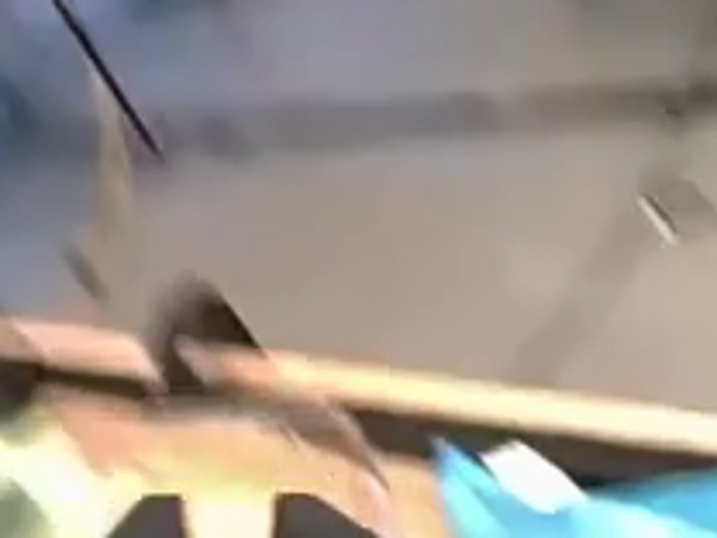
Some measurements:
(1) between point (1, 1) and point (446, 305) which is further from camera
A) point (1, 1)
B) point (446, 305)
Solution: A)
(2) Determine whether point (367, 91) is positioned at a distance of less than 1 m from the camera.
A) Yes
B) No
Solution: B)
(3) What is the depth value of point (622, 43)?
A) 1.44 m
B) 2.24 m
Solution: B)
